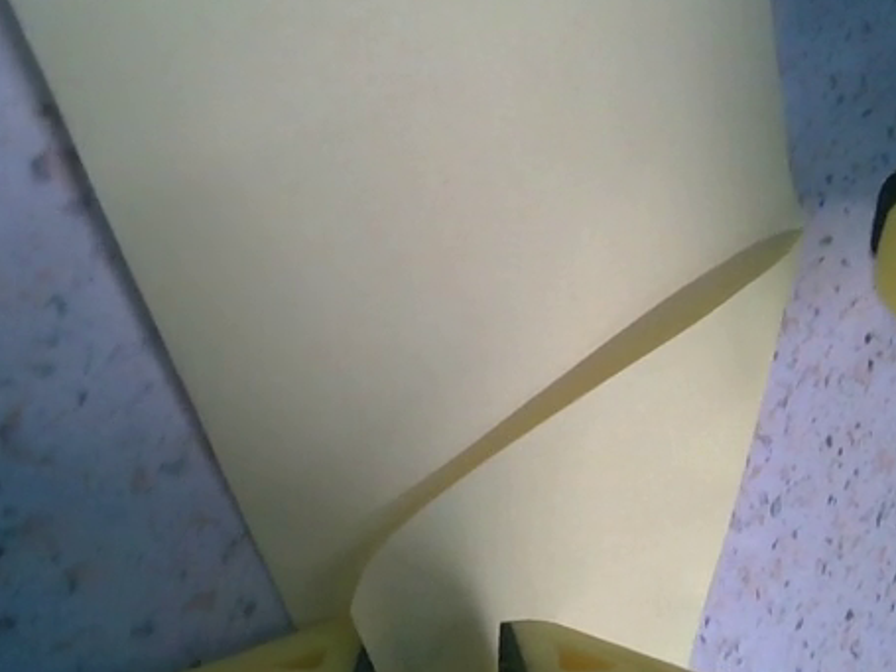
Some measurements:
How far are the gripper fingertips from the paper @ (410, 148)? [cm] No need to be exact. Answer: 6 centimeters.
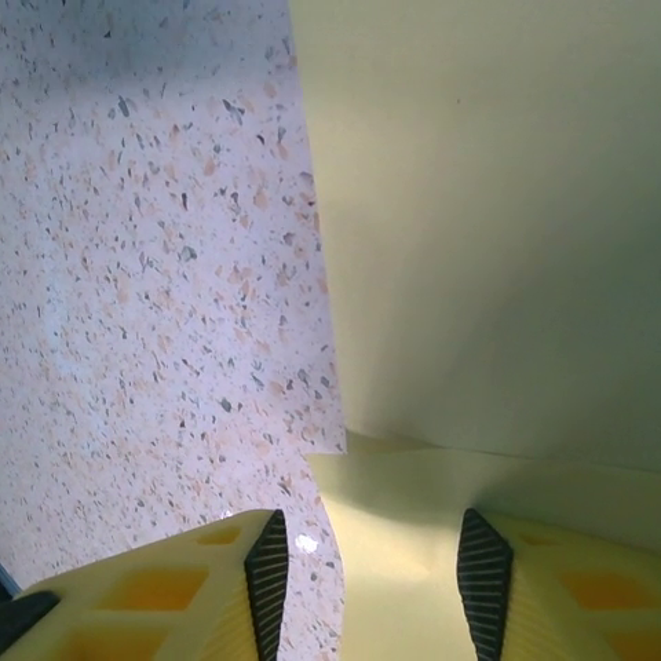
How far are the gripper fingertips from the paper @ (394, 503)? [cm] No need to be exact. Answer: 1 centimeter.
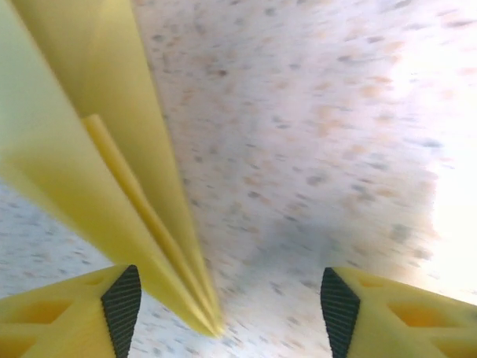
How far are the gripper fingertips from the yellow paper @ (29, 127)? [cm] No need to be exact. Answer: 10 centimeters.
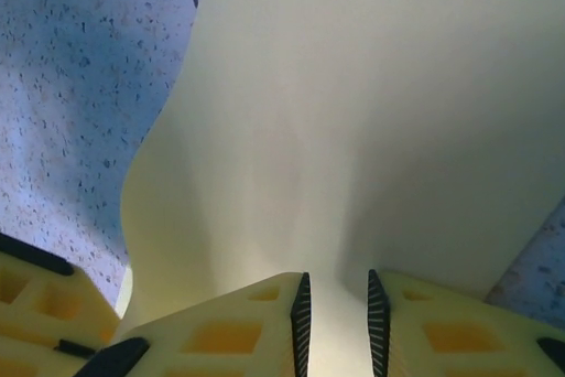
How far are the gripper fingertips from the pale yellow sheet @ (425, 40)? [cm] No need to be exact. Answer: 6 centimeters.
